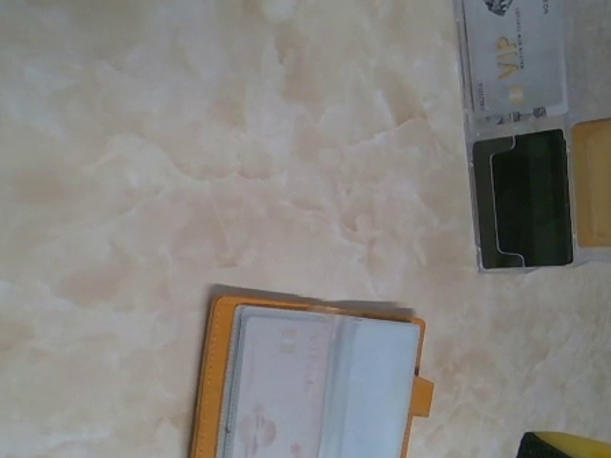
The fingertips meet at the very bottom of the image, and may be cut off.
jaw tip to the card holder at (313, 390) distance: 18.9 centimeters
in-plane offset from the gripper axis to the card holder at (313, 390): right by 3.2 centimeters, down by 11.0 centimeters
